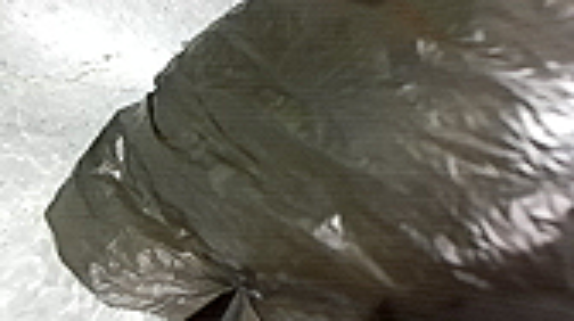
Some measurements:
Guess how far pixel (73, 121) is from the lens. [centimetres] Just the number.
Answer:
18.0
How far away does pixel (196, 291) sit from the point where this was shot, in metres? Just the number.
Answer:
0.136
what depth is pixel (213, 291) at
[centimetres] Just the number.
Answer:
13.3
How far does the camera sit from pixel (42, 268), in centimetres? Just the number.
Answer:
17.0
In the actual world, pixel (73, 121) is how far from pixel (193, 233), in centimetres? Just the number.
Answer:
11.4
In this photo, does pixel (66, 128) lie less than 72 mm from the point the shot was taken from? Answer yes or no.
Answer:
no
